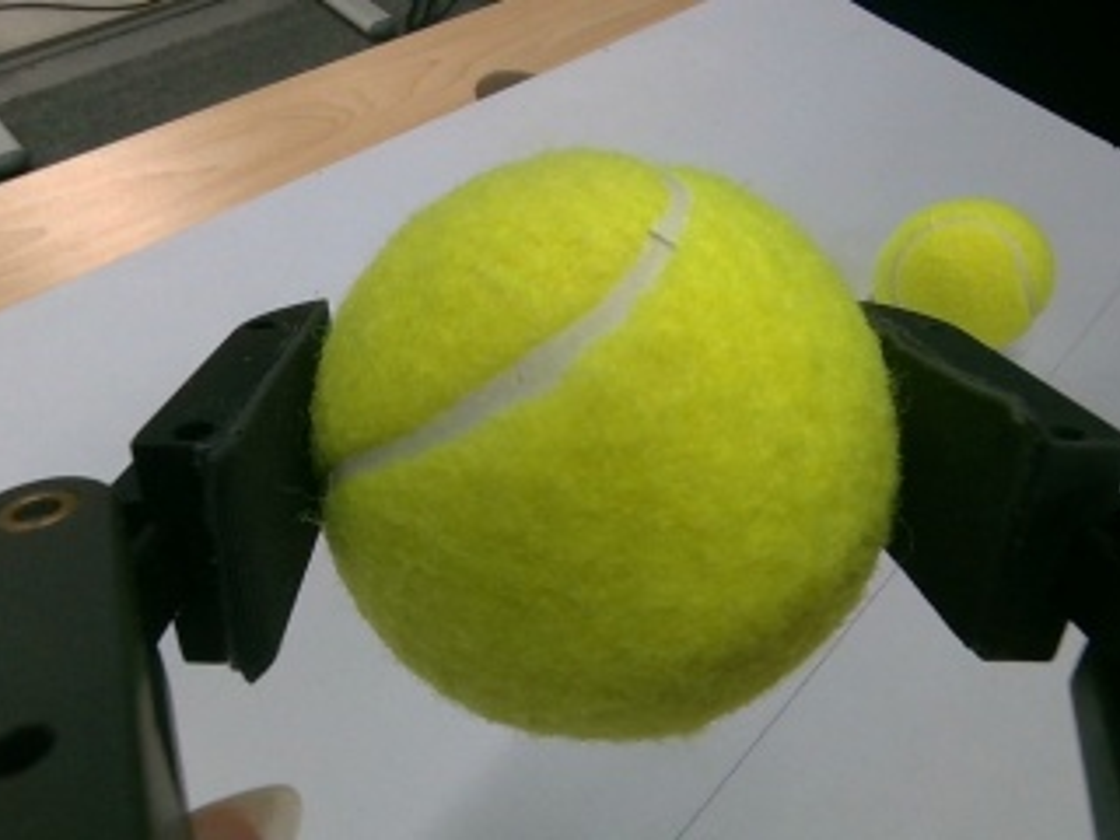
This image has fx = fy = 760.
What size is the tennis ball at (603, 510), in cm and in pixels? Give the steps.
Physical size ≈ 6.6 cm
Opposite edges: (603, 152), (603, 736)
Apparent size = 736 − 152 = 584 px
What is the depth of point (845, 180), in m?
0.41
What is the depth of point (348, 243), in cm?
33.7
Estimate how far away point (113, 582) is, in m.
0.06
